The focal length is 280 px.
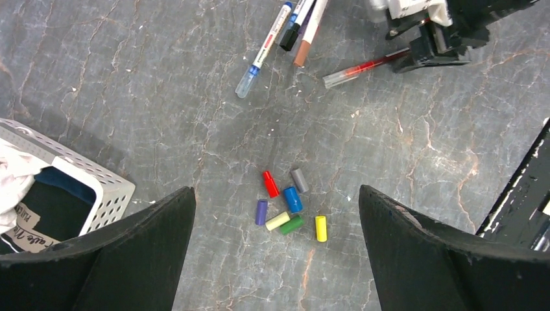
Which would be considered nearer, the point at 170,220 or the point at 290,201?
the point at 170,220

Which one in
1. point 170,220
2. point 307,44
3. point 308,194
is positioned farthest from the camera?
point 308,194

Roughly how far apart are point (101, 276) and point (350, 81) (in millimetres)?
342

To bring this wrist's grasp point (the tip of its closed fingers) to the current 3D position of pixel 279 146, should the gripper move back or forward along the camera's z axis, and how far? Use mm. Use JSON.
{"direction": "forward", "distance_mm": 213}

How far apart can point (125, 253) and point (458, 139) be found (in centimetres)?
38.8

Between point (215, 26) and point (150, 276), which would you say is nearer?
point (150, 276)

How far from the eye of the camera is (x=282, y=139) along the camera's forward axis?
14.25 inches

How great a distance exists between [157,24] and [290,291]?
392mm

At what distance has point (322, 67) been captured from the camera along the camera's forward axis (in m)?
0.36

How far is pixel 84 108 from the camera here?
372 millimetres

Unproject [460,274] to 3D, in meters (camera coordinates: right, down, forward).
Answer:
(0.042, 0.027, 0.064)

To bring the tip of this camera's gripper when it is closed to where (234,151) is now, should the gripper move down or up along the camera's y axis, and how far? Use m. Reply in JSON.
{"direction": "up", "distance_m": 0.024}

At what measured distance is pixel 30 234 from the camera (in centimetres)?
30.0

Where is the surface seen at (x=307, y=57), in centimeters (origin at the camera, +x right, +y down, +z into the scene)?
(3.7, -12.8, 36.0)

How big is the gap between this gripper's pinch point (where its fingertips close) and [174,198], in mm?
52

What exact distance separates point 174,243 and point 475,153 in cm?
37.8

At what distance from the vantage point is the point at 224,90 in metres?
0.36

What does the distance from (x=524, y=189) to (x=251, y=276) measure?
14.32 inches

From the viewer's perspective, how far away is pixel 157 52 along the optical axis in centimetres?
36.8

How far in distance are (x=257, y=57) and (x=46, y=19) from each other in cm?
29.3

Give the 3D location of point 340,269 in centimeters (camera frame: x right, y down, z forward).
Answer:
(7.8, 14.6, 36.0)

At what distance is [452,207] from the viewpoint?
0.35m

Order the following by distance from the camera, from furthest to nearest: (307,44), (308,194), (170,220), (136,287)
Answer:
(308,194) → (307,44) → (170,220) → (136,287)

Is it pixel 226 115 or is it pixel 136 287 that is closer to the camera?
pixel 136 287

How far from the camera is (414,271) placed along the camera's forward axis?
0.09m

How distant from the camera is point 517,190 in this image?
350 millimetres

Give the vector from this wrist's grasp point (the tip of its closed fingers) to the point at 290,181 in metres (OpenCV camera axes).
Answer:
(0.017, 0.013, 0.213)
